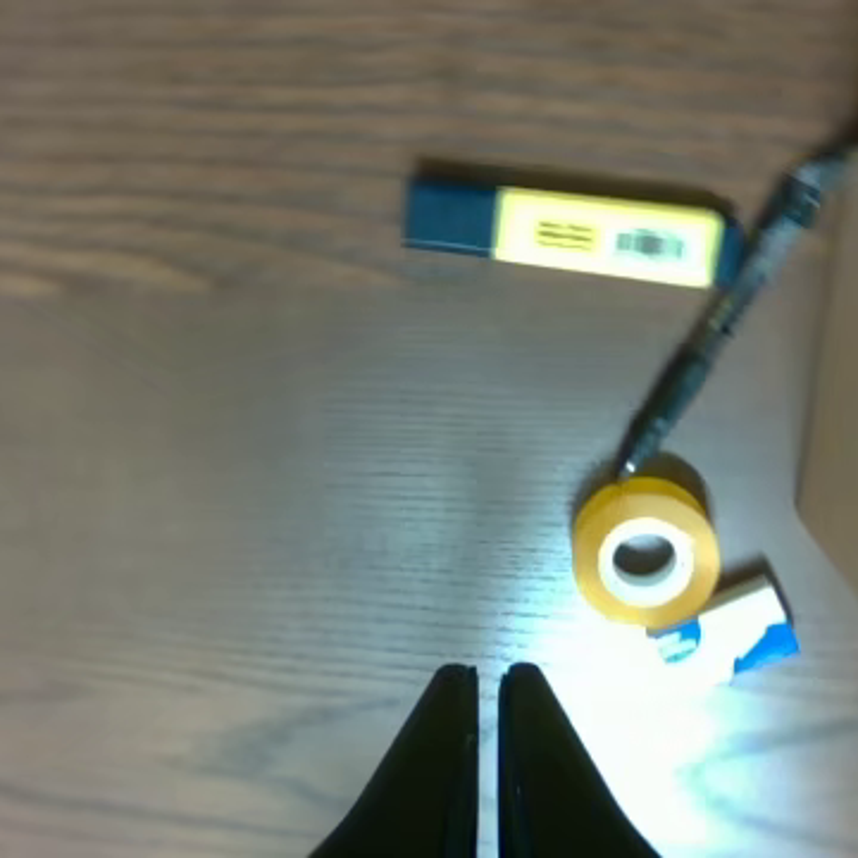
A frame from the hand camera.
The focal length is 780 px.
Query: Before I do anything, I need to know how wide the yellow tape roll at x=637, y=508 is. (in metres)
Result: It measures about 0.054 m.
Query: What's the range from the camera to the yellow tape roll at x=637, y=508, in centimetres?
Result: Roughly 28.6 cm from the viewpoint.
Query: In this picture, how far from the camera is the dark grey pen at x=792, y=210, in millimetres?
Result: 265 mm or so.
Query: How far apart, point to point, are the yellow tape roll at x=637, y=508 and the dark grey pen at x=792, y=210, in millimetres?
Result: Straight line: 117 mm.
